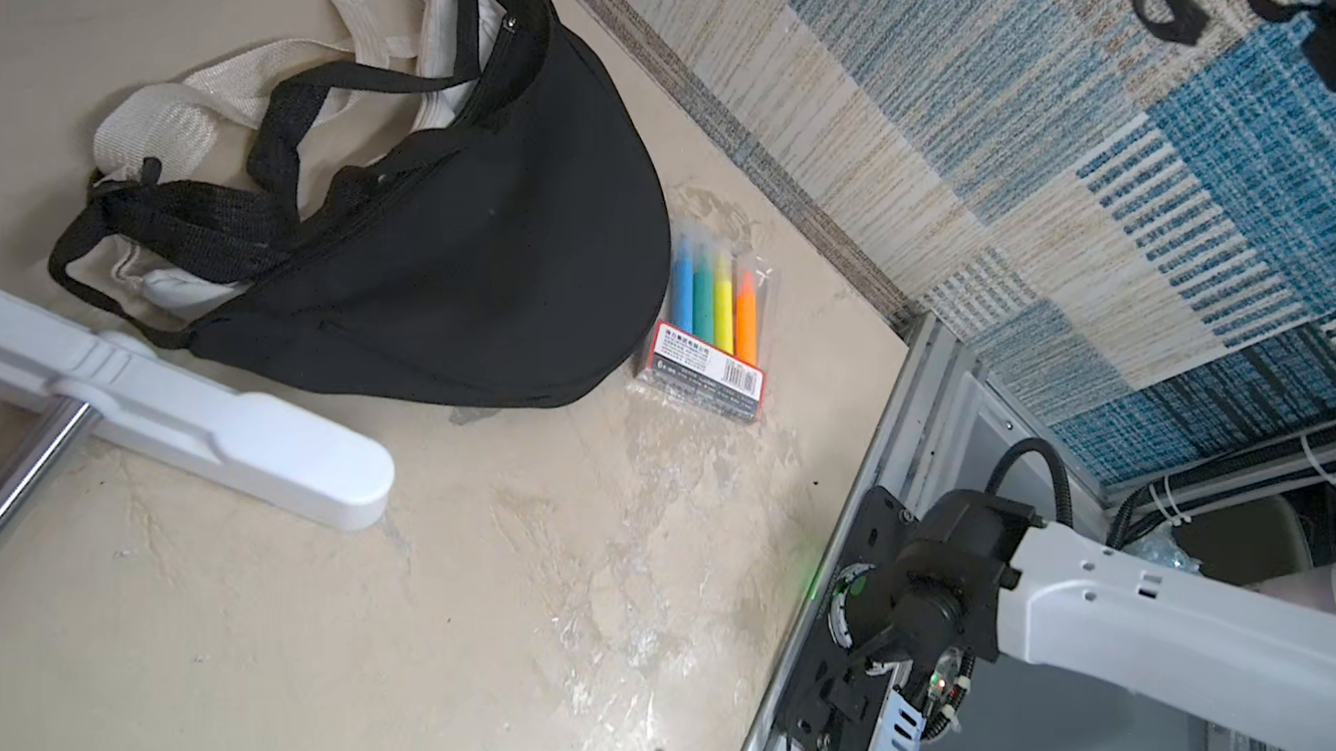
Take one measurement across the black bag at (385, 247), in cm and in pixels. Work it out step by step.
Real size ~ 20.9 cm
Edge pixels: (271, 94), (503, 406)
Apparent size = sqrt((503 - 271)**2 + (406 - 94)**2) = 389 px
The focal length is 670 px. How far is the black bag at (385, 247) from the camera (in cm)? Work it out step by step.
Distance from the camera = focal length * real size / apparent size = 670 * 20.9 / 389 = 36.0 cm
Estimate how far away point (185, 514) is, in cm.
30.8
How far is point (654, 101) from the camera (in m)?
0.57
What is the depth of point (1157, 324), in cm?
58.4
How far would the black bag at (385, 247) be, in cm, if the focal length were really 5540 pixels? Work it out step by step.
Distance from the camera = focal length * real size / apparent size = 5540 * 20.9 / 389 = 297.7 cm
